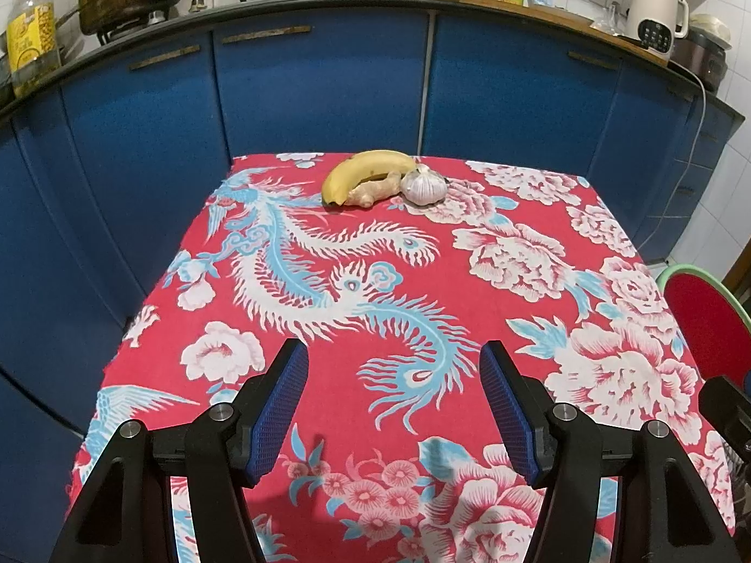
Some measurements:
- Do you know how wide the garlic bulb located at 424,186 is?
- Roughly 5.1 cm.
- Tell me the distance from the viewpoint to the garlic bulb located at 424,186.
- Roughly 38.0 cm.
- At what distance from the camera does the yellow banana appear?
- Roughly 41.7 cm.
